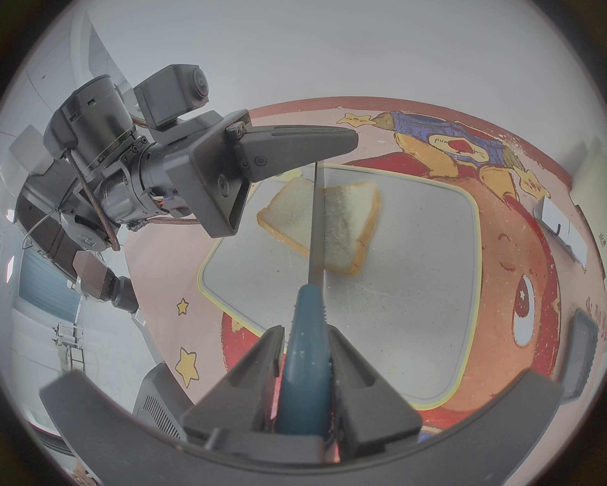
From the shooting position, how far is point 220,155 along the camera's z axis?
0.072 meters

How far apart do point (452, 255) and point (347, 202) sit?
0.104 m

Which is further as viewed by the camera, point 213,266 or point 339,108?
point 339,108

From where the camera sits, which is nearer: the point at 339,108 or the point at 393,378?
the point at 393,378

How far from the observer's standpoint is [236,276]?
0.156 m

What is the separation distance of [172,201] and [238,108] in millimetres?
612

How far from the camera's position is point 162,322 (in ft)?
0.520

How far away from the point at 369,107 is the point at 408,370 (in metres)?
0.410

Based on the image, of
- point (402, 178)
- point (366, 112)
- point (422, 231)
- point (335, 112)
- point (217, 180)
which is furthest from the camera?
point (335, 112)

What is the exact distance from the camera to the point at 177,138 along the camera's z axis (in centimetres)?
7.1

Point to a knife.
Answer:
(316, 233)

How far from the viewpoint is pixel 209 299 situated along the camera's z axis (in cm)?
15.4

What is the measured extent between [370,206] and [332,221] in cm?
3.9

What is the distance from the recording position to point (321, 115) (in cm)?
28.3

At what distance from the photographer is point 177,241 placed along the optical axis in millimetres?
219

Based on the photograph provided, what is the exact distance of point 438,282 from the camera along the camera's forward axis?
10.2 cm

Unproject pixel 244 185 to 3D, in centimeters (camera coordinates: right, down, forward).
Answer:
(-3.7, -3.6, 9.7)

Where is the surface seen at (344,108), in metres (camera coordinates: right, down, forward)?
(0.086, -0.278, 0.276)
